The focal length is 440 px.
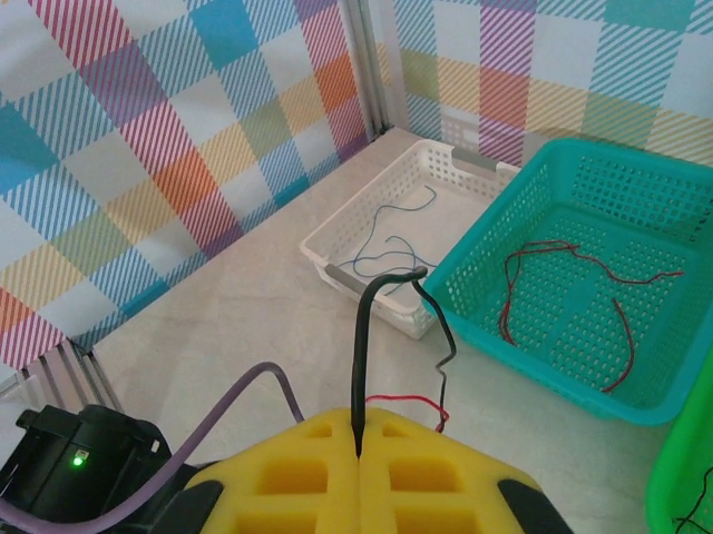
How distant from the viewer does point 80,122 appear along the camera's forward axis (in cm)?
59.1

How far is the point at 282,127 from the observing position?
0.816 metres

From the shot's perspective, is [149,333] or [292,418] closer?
[292,418]

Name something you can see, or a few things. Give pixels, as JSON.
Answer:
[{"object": "thin blue cable", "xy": [388, 239]}, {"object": "red strand", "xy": [509, 298]}, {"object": "black cable", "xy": [360, 356]}]

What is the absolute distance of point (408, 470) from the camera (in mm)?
72

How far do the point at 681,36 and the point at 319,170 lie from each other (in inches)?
24.66

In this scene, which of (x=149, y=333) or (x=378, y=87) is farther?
(x=378, y=87)

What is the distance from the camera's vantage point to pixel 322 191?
0.830 metres

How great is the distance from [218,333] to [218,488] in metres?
0.633

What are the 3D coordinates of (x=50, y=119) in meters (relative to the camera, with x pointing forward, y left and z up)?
(0.567, 0.393, 0.195)

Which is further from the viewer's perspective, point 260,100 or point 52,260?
point 260,100

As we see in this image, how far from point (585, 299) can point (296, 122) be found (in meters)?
0.583

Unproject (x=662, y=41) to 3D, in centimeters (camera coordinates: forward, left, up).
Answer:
(48.4, -34.7, 25.4)

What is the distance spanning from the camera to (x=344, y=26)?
801 mm

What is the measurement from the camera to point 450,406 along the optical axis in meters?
0.516

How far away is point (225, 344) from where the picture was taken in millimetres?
649

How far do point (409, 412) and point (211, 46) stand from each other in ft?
1.964

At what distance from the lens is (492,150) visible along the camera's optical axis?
2.542 feet
